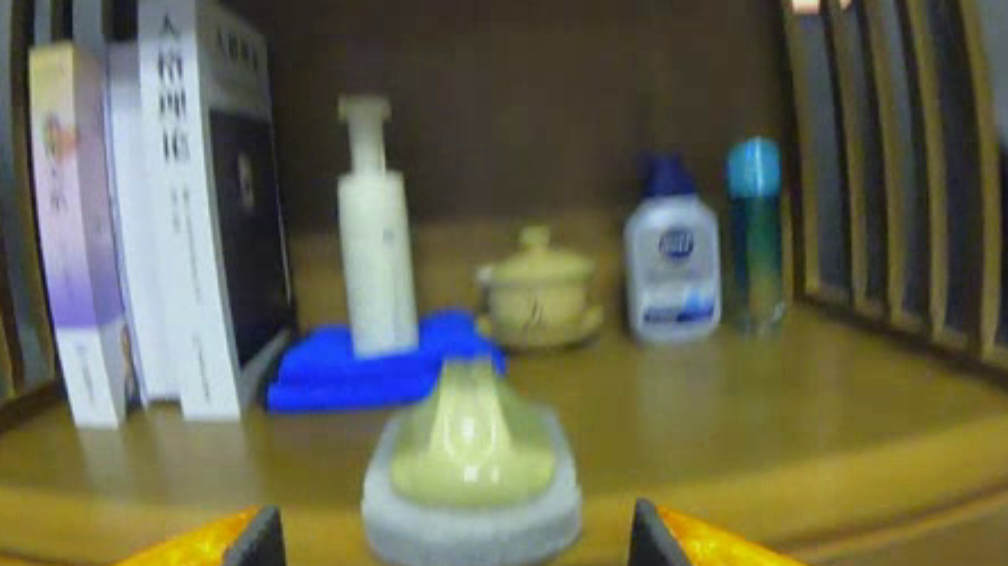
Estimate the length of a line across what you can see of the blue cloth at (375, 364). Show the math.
Real size ≈ 12.7 cm
Edge pixels: (272, 378), (496, 349)
Apparent size = sqrt((496 - 272)^2 + (378 - 349)^2) = 226 px
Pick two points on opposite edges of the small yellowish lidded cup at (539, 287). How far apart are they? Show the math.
Real size ≈ 8.1 cm
Edge pixels: (476, 295), (599, 280)
Apparent size = sqrt((599 - 476)^2 + (295 - 280)^2) = 124 px
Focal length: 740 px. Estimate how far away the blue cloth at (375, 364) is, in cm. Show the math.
Distance = focal length * real size / apparent size = 740 * 12.7 / 226 = 41.6 cm
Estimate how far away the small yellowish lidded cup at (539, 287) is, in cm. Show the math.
Distance = focal length * real size / apparent size = 740 * 8.1 / 124 = 48.3 cm
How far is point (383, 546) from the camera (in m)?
0.220
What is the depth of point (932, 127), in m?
0.371
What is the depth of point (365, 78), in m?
0.555
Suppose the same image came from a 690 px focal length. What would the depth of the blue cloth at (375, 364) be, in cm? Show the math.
Distance = focal length * real size / apparent size = 690 * 12.7 / 226 = 38.8 cm
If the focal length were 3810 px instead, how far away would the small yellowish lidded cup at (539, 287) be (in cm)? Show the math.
Distance = focal length * real size / apparent size = 3810 * 8.1 / 124 = 248.9 cm
